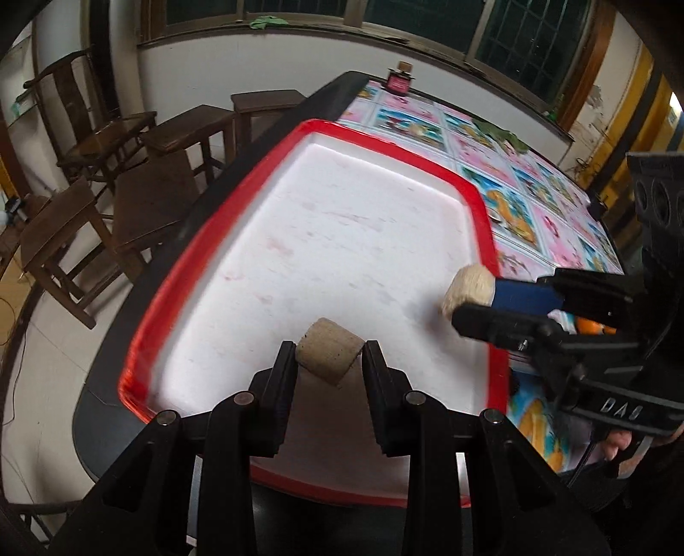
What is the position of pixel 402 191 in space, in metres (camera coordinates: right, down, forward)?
(0.074, -0.090, 0.249)

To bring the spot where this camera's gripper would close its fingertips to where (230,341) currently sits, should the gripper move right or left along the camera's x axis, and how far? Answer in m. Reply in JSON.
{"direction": "left", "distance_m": 0.056}

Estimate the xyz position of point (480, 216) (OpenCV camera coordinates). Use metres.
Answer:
(0.155, -0.066, 0.233)

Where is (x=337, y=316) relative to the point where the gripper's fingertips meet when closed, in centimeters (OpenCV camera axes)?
(0.6, -1.3, 3.2)

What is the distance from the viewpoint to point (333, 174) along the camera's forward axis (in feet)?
0.787

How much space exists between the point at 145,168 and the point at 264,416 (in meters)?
0.895

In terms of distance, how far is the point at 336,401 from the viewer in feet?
0.440

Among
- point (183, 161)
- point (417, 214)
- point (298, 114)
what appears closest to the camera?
point (417, 214)

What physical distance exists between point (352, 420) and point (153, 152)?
3.658 ft

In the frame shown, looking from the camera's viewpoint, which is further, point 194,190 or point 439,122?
point 194,190

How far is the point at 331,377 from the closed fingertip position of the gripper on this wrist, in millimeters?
23

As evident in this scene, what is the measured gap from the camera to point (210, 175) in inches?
46.49

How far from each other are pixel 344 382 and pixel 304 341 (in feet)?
0.154

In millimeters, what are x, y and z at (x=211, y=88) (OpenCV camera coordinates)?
(-694, -1135, 1133)

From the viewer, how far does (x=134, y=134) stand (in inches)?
33.24

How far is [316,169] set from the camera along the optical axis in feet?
0.788

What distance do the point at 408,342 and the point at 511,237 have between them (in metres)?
0.221

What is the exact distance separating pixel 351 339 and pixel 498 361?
0.111 m

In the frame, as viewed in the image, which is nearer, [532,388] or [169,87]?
[532,388]

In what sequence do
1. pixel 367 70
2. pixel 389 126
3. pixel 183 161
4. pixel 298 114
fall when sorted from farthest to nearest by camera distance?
pixel 367 70, pixel 183 161, pixel 389 126, pixel 298 114

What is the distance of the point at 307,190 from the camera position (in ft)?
0.723

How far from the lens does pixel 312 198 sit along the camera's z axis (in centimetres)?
21.5

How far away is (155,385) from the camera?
11.4 centimetres

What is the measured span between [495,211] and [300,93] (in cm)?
130.6

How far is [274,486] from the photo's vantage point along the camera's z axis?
0.294ft

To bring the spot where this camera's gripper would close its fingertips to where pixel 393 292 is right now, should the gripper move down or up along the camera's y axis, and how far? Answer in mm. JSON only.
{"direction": "up", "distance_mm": 26}

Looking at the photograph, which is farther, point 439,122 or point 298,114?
point 439,122
